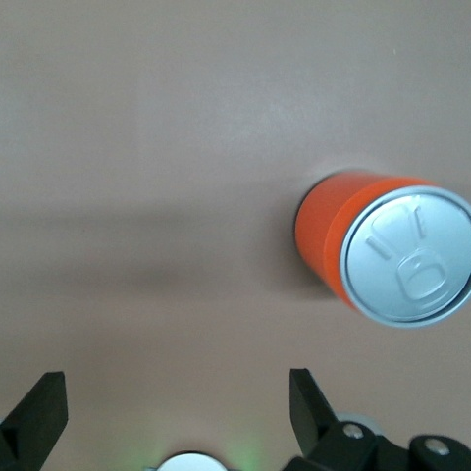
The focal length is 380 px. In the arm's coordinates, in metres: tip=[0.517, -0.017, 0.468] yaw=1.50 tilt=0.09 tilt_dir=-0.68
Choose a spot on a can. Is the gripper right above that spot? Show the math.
Can: at (398, 245)
Spot straight below the gripper: (209, 218)
Offset right in the image ≈ 0.221 m
Offset up in the image ≈ -0.005 m
Image right, in the arm's axes = (cos(yaw), sin(yaw)) = (cos(1.50), sin(1.50)) = (0.071, 0.997)
Image up, in the arm's axes = (-sin(yaw), cos(yaw)) = (-0.997, 0.071)
Move = offset right * image right + offset up * image up = 0.221 * (0.071, 0.997) + (-0.005) * (-0.997, 0.071) = (0.021, 0.220) m
Target = tip + move = (0.517, -0.017) + (0.021, 0.220) = (0.538, 0.203) m
Length of the move = sqrt(0.021^2 + 0.220^2) = 0.221 m
Lined up (within 0.02 m)? 0.221 >= 0.02, so no
